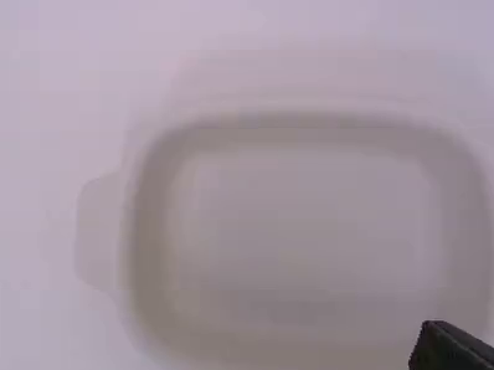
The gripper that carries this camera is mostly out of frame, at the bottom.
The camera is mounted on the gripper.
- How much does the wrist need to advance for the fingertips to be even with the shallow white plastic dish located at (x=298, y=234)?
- 170 mm.
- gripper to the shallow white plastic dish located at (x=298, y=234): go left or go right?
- Right.
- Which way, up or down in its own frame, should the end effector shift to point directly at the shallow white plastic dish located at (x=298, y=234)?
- Down.
